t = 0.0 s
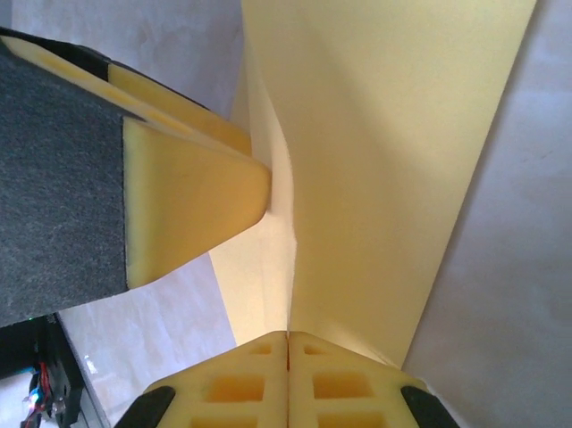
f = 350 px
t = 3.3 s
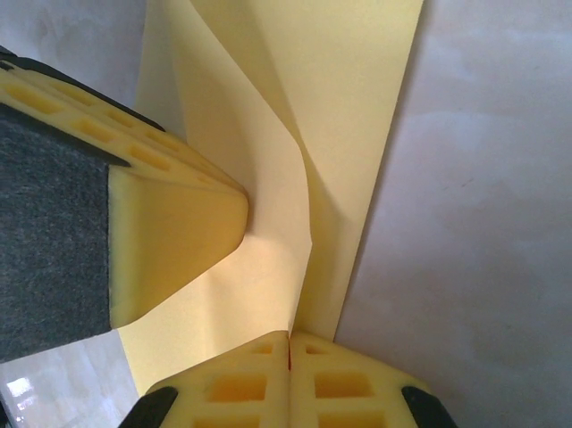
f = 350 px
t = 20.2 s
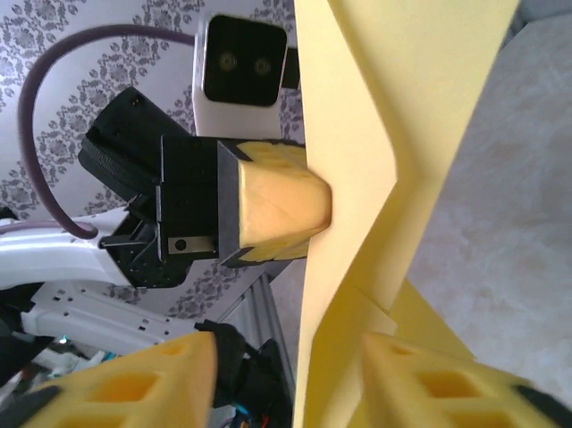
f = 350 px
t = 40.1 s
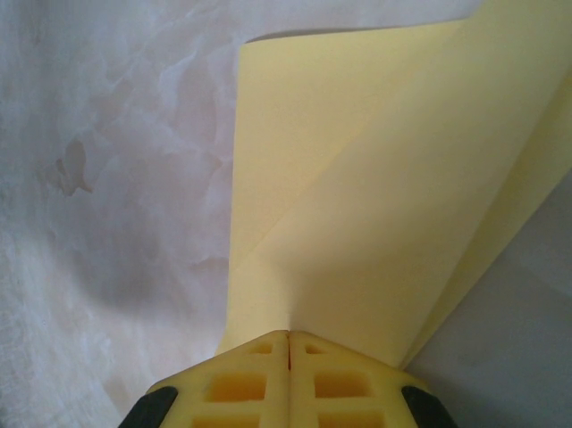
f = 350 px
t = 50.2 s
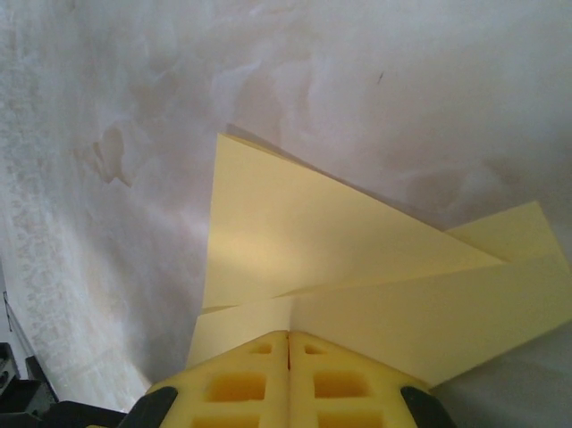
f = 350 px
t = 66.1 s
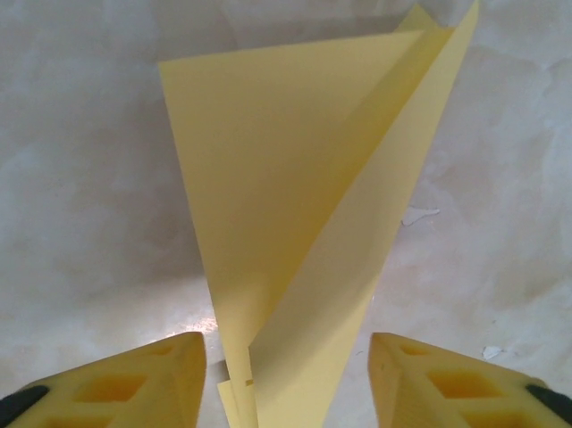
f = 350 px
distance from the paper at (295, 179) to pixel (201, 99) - 3.2 cm.
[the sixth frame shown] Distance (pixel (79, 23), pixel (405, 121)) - 8.9 cm.
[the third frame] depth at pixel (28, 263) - 33.4 cm.
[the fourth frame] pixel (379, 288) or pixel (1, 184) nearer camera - Pixel (379, 288).
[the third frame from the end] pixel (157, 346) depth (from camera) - 14.2 cm.
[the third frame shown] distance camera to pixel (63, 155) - 63.0 cm.
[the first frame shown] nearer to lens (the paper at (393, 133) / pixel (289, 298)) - The paper at (393, 133).
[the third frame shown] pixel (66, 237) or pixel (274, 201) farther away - Pixel (66, 237).
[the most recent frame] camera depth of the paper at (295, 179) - 9.7 cm.
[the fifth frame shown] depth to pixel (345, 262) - 7.8 cm.
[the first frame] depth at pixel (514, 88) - 7.6 cm.
